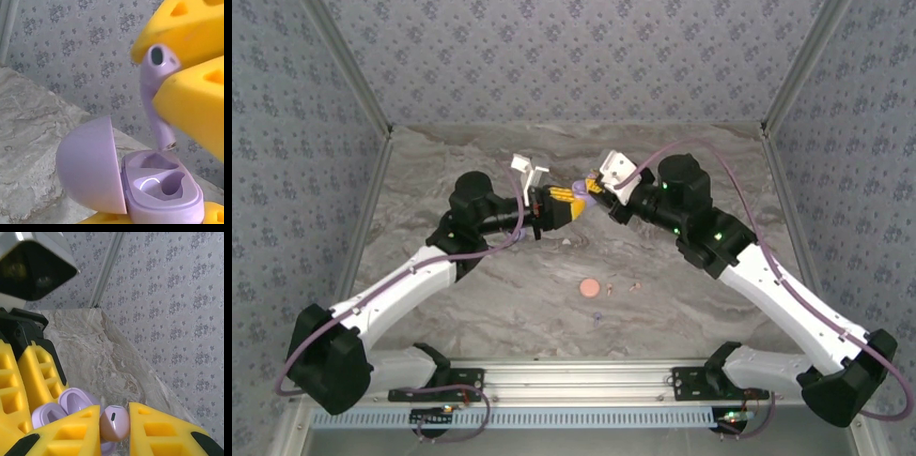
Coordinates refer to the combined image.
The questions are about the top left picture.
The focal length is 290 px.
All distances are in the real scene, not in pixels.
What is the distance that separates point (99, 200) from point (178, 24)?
55mm

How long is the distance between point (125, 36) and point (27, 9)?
0.265m

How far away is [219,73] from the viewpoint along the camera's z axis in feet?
0.259

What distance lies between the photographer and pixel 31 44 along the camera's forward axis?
0.820m

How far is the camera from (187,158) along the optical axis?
0.758m

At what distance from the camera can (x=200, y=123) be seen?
0.085 m

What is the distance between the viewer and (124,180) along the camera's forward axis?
8.5cm

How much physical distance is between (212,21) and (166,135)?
39 millimetres

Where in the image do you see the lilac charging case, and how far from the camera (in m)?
(162, 222), 0.070 m

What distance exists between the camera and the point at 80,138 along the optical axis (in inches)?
3.13

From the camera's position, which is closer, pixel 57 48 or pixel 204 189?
pixel 204 189

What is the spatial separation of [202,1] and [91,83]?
70.8 cm

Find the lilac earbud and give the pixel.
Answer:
[157, 87]

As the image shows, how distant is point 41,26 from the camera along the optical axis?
78.9 cm

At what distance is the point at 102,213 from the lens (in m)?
0.079

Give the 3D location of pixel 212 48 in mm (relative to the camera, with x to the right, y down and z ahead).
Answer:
(37, -23, 104)

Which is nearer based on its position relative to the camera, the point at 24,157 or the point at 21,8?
the point at 24,157

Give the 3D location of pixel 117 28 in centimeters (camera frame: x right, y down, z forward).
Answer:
(1.5, -20.0, 71.2)

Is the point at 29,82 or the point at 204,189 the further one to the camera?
the point at 29,82
